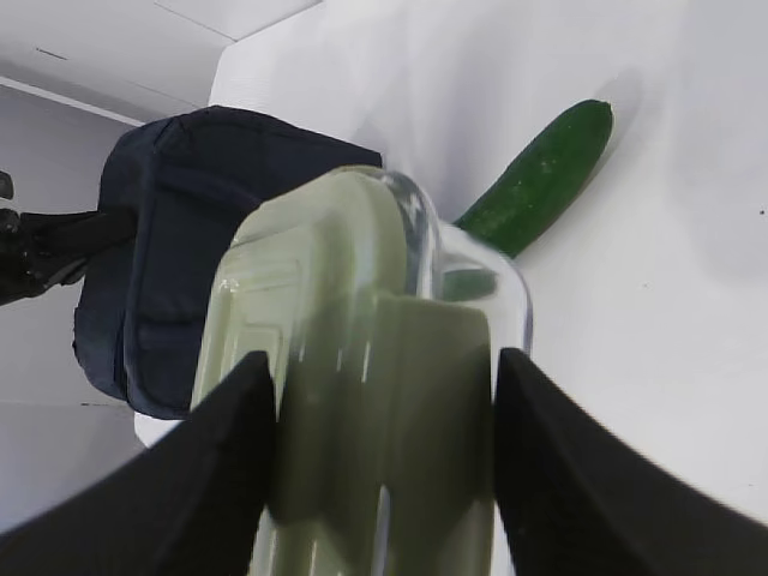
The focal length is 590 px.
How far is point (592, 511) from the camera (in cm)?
6.8
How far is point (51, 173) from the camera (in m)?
1.390
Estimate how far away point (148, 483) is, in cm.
7.3
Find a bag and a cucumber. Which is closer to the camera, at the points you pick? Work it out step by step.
Bag: pixel (193, 173), depth ≈ 41.7 cm
Cucumber: pixel (545, 179), depth ≈ 34.2 cm
Compare the depths: 34.2 < 41.7
Closer: cucumber
